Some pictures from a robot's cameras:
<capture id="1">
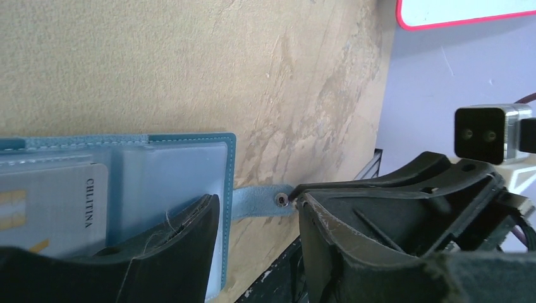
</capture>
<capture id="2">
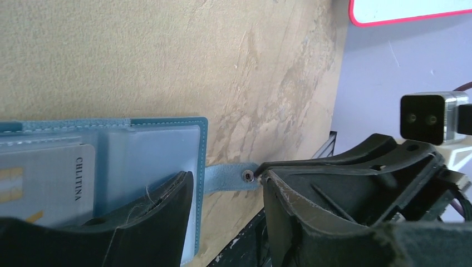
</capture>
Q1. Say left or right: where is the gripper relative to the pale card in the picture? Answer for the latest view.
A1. right

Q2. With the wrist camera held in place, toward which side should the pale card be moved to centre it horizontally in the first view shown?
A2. right

